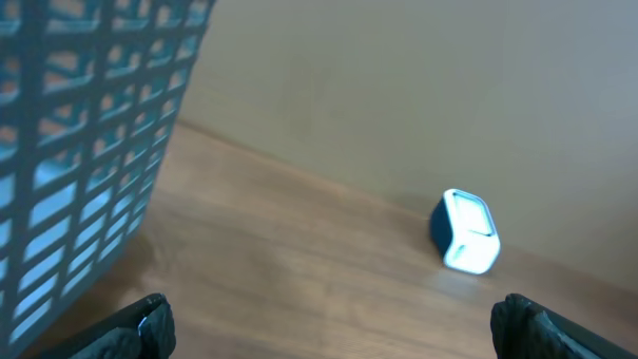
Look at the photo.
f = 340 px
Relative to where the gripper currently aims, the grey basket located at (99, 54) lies 10.1 centimetres left and 6.1 centimetres up.
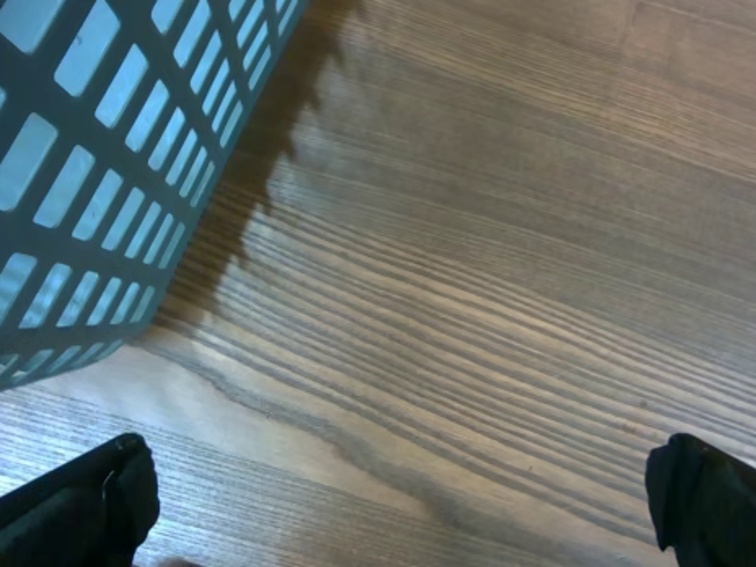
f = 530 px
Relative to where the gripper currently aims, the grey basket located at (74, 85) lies 9.5 centimetres left and 5.5 centimetres up.
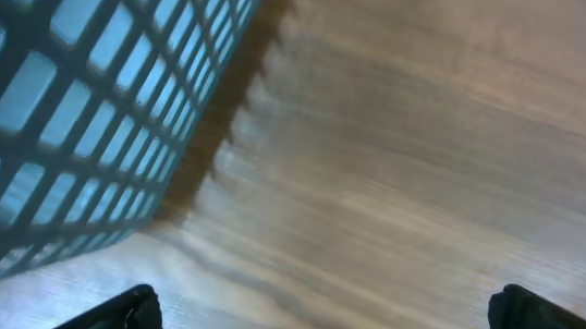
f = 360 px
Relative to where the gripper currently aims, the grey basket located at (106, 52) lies 9.6 centimetres left and 5.4 centimetres up.
